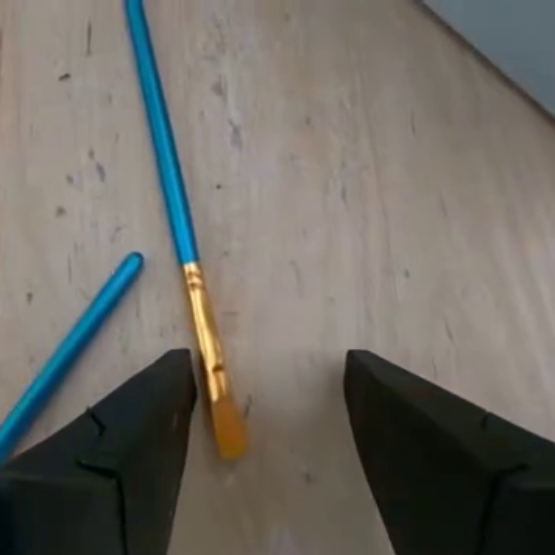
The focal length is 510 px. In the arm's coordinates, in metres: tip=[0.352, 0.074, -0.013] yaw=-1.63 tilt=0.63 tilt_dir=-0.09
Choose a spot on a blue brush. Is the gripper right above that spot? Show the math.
Blue brush: pixel (28, 407)
Going straight down, the gripper lands at: (266, 370)
Offset right in the picture ~ -0.046 m
Offset up in the picture ~ -0.009 m
Picture right, in the arm's axes = (cos(yaw), sin(yaw)) = (cos(-1.63), sin(-1.63)) = (-0.059, -0.998)
Picture up, in the arm's axes = (-sin(yaw), cos(yaw)) = (0.998, -0.059)
Move = offset right * picture right + offset up * picture up = -0.046 * (-0.059, -0.998) + (-0.009) * (0.998, -0.059) = (-0.006, 0.046) m
Target = tip + move = (0.352, 0.074) + (-0.006, 0.046) = (0.346, 0.120) m
Distance to move = sqrt((-0.006)**2 + 0.046**2) = 0.046 m
Lined up (within 0.02 m)? 0.046 >= 0.02, so no
